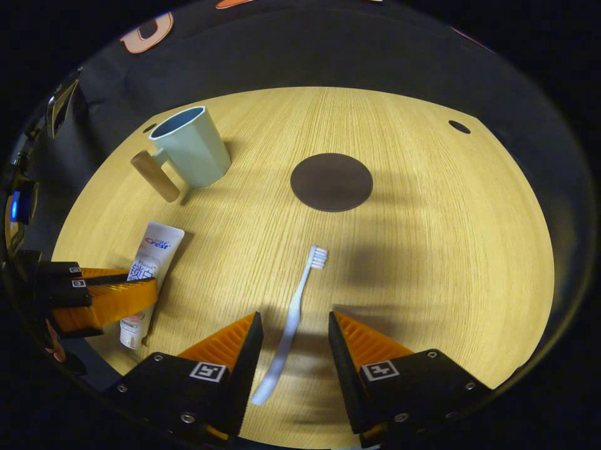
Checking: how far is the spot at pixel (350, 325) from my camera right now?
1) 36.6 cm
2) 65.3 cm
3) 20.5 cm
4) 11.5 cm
4)

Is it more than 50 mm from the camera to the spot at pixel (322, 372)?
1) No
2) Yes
2)

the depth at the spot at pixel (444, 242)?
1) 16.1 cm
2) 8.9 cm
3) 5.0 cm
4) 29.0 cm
1)

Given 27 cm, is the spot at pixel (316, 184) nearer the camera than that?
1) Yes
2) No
1)

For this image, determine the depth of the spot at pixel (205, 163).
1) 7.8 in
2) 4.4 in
1)

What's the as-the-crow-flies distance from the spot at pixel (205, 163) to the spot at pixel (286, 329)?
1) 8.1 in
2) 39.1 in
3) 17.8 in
1)

